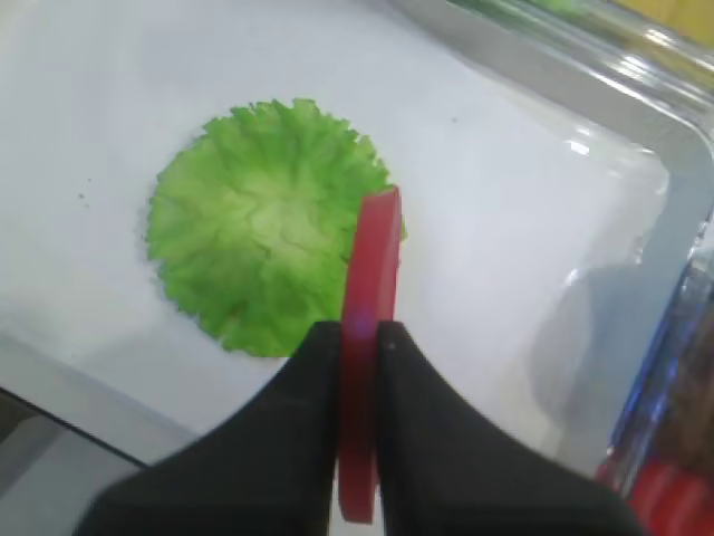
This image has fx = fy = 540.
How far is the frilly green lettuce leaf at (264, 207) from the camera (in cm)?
24.5
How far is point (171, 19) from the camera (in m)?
0.28
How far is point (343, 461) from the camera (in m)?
0.11
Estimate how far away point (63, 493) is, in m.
0.25
